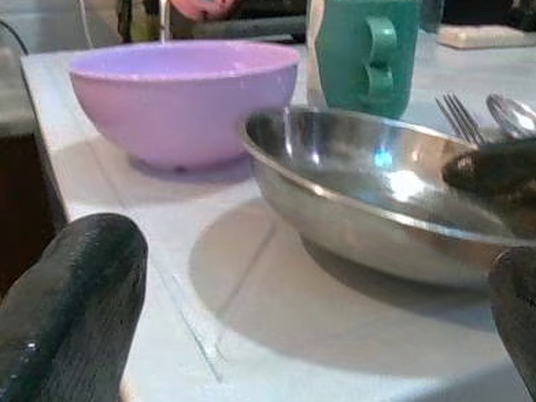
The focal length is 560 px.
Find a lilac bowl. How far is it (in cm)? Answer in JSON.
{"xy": [170, 103], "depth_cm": 29.4}
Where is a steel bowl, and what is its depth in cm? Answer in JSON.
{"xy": [354, 179], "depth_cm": 29.8}
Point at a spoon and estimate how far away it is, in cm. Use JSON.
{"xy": [512, 114], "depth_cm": 40.4}
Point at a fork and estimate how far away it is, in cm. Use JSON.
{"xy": [461, 118], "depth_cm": 39.7}
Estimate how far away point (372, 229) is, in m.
0.19
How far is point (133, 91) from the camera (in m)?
0.29
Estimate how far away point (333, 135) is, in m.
0.31
